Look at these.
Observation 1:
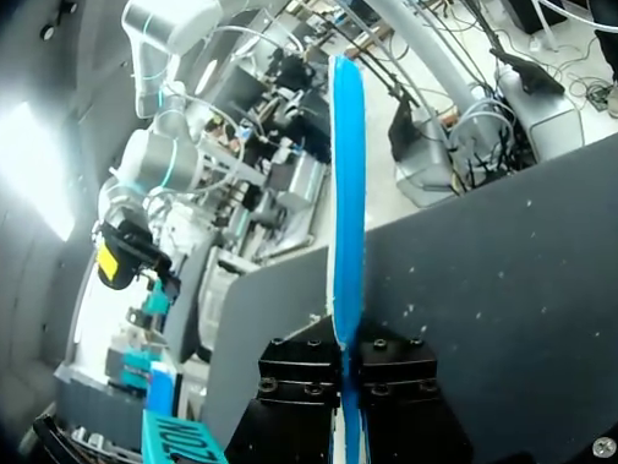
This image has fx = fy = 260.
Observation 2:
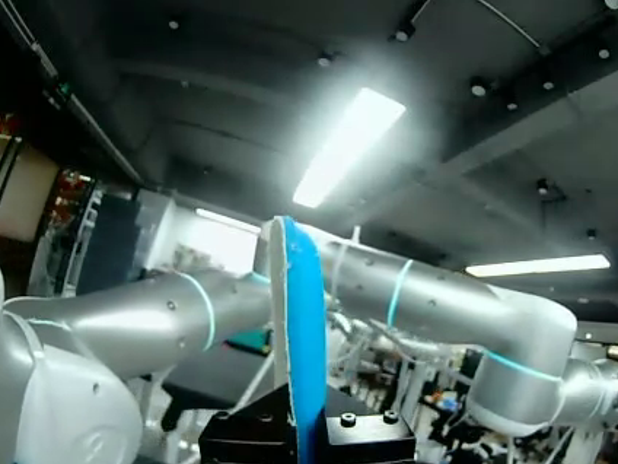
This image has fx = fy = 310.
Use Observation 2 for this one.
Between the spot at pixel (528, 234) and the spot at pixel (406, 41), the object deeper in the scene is the spot at pixel (528, 234).
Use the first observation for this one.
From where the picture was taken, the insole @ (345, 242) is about 8.1 cm away.
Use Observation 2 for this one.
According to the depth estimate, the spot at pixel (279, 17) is 189.9 cm from the camera.
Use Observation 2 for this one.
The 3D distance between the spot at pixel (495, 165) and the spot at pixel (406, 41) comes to 146.6 cm.
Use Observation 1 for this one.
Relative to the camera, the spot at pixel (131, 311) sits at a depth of 356.4 cm.
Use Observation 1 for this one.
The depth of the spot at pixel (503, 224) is 16.7 cm.
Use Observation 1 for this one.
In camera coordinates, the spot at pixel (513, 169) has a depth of 72.2 cm.
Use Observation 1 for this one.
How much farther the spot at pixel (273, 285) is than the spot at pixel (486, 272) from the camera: 28.9 cm.
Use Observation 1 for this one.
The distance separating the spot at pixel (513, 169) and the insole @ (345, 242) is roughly 100.8 cm.
